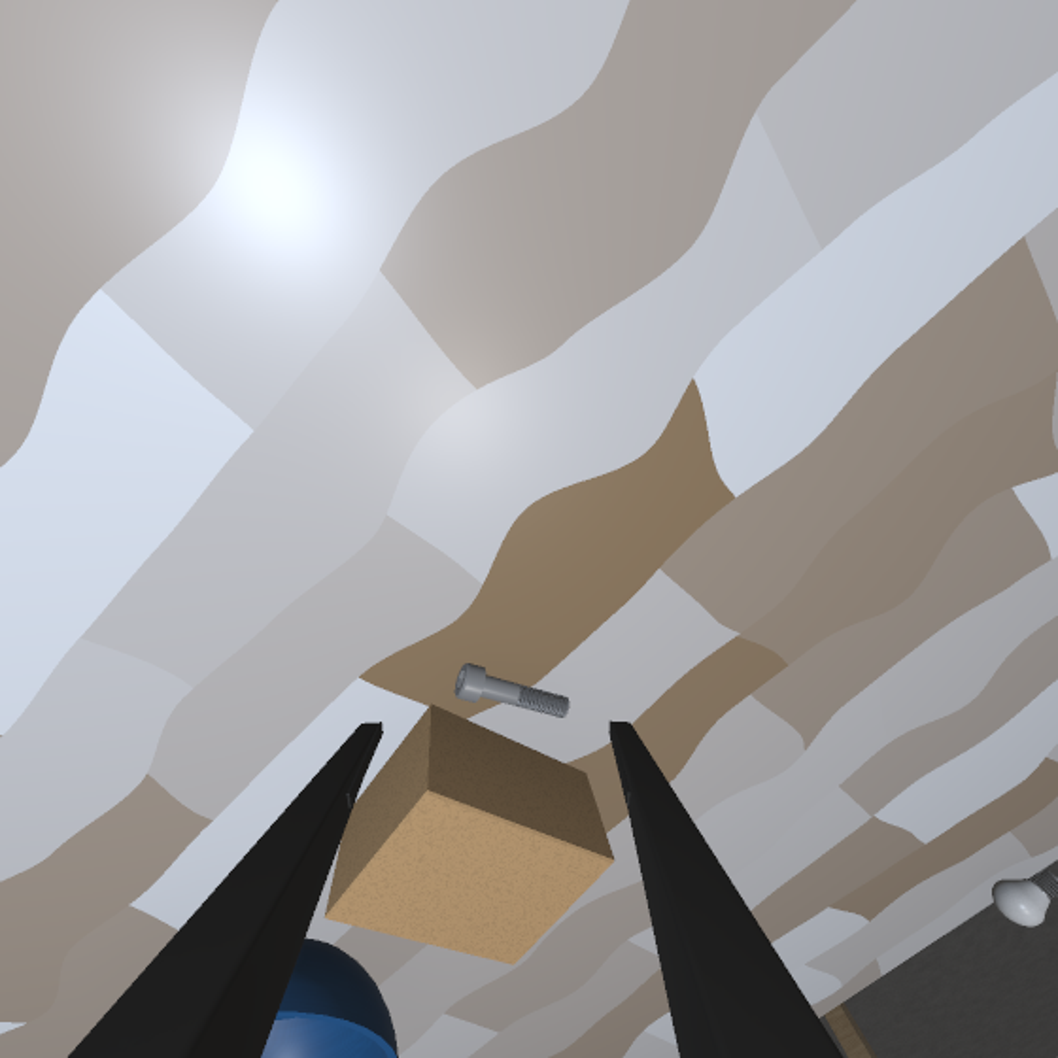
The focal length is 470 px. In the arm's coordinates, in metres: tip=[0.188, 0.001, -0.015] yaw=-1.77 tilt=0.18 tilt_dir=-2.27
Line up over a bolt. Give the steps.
Bolt: pixel (507, 692)
Where the gripper would land: (486, 655)
Offset right in the image ≈ 0.006 m
Offset up in the image ≈ -0.010 m
Image right, in the arm's axes = (cos(yaw), sin(yaw)) = (cos(-1.77), sin(-1.77)) = (-0.198, -0.980)
Image up, in the arm's axes = (-sin(yaw), cos(yaw)) = (0.980, -0.198)
Move = offset right × image right + offset up × image up = 0.006 × (-0.198, -0.980) + (-0.010) × (0.980, -0.198) = (-0.011, -0.004) m
Goal = tip + move = (0.188, 0.001) + (-0.011, -0.004) = (0.177, -0.003) m
Length of the move = √((-0.011)² + (-0.004)²) = 0.012 m
Lined up before the move (within 0.02 m)? 0.012 < 0.02, so yes
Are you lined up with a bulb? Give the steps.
Bulb: pixel (1026, 898)
Where the gripper would land: (486, 655)
Offset right in the image ≈ 0.308 m
Offset up in the image ≈ -0.196 m
Image right, in the arm's axes = (cos(yaw), sin(yaw)) = (cos(-1.77), sin(-1.77)) = (-0.198, -0.980)
Image up, in the arm's axes = (-sin(yaw), cos(yaw)) = (0.980, -0.198)
Move = offset right × image right + offset up × image up = 0.308 × (-0.198, -0.980) + (-0.196) × (0.980, -0.198) = (-0.253, -0.263) m
Goal = tip + move = (0.188, 0.001) + (-0.253, -0.263) = (-0.065, -0.262) m
Length of the move = √((-0.253)² + (-0.263)²) = 0.365 m
Lined up (within 0.02 m)? 0.365 ≥ 0.02, so no
